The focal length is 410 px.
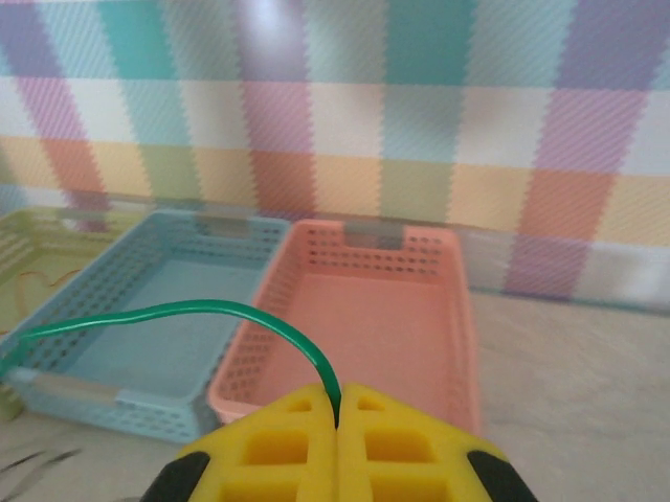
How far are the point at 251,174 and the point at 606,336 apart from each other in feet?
1.589

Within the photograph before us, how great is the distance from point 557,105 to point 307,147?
0.286m

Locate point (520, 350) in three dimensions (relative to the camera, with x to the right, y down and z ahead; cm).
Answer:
(21.5, 11.1, 46.0)

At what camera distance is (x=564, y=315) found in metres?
0.504

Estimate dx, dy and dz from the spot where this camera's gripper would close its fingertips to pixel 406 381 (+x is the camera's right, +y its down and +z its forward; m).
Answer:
(0.078, 0.098, 0.332)

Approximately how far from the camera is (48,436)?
1.279 feet

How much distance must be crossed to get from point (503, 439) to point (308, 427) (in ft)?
1.217

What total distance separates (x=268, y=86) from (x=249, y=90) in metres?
0.026

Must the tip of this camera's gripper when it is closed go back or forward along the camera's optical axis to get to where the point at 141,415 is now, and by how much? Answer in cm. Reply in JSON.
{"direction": "forward", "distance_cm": 26.1}

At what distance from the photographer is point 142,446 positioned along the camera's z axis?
0.380 metres

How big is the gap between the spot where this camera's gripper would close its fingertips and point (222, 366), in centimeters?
27.9

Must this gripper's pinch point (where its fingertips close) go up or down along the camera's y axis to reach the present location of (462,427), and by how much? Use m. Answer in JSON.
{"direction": "down", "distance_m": 0.105}

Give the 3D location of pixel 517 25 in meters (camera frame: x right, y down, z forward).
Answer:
(0.184, -0.222, 0.399)

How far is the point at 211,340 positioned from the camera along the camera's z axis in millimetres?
480

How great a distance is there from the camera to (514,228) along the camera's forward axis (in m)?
0.515

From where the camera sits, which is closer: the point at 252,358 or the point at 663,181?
the point at 252,358

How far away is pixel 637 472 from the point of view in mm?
347

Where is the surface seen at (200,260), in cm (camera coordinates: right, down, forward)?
(-19.1, 1.3, 60.6)

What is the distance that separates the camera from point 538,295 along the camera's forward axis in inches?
21.99

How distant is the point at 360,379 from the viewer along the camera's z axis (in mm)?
430

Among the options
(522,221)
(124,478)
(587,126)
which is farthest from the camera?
(522,221)

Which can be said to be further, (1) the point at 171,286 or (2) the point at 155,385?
(1) the point at 171,286

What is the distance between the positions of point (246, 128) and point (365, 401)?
0.501 m

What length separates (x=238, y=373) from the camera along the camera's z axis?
0.372m

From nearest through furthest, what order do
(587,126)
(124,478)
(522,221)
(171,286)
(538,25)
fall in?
(124,478) → (538,25) → (587,126) → (522,221) → (171,286)

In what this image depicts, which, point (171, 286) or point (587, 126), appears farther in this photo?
point (171, 286)

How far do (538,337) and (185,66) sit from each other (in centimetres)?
53.5
